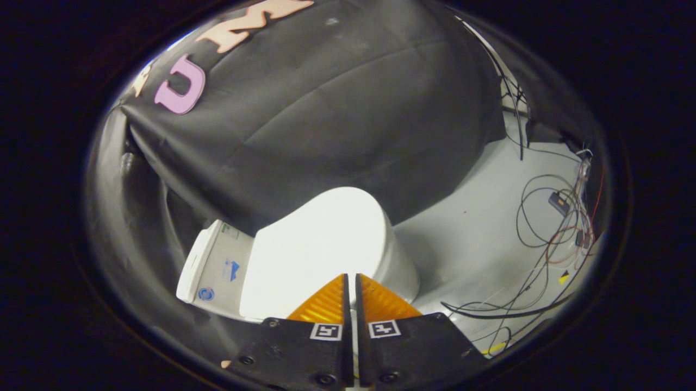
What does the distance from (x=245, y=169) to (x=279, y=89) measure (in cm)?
23.4

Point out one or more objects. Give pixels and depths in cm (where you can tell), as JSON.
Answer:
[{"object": "toilet lid", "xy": [321, 244]}, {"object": "tank", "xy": [215, 266]}, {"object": "floor", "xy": [478, 239], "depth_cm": 37.2}]

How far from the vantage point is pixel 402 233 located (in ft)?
1.84

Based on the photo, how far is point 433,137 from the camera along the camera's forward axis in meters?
0.38

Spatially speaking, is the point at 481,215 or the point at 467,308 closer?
the point at 467,308

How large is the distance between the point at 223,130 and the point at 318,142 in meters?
0.24

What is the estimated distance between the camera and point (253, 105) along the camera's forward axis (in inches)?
11.01

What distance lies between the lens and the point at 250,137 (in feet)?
1.05

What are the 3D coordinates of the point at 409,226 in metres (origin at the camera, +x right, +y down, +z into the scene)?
(0.188, 0.106, 0.562)

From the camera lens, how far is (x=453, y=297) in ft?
1.04

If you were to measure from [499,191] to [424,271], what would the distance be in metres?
0.37

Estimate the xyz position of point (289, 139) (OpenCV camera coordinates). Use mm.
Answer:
(-141, -151, 346)

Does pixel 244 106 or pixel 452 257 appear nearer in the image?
pixel 244 106

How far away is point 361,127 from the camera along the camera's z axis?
0.35m

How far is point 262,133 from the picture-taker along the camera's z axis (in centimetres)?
32.4

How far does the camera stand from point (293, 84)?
27.1 cm

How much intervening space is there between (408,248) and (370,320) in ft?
1.55
